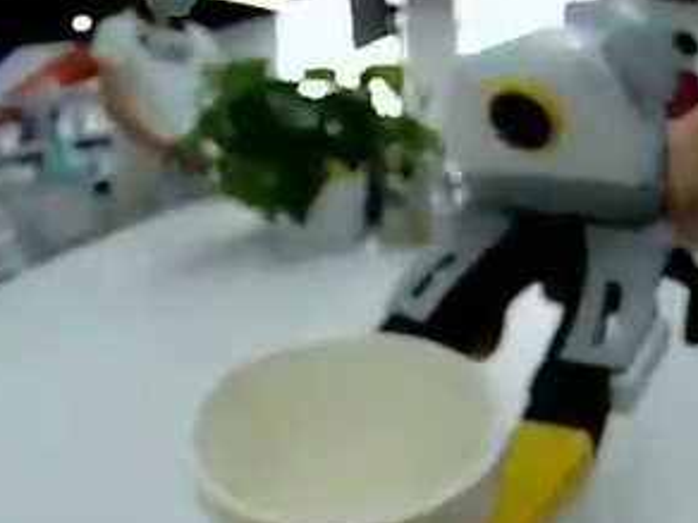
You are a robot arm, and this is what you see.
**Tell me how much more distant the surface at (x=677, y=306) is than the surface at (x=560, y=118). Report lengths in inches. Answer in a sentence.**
The camera's distance to the surface at (x=677, y=306) is greater than its distance to the surface at (x=560, y=118) by 13.7 in.

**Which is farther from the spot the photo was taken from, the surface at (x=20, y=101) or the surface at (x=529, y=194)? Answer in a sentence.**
Checking the surface at (x=20, y=101) against the surface at (x=529, y=194), the farther from the camera turns out to be the surface at (x=20, y=101).

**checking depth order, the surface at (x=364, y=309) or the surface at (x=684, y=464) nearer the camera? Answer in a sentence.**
Of the surface at (x=364, y=309) and the surface at (x=684, y=464), the shallower in depth is the surface at (x=684, y=464).

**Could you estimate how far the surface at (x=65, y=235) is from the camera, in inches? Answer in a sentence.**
The range from the camera to the surface at (x=65, y=235) is 94.3 in.

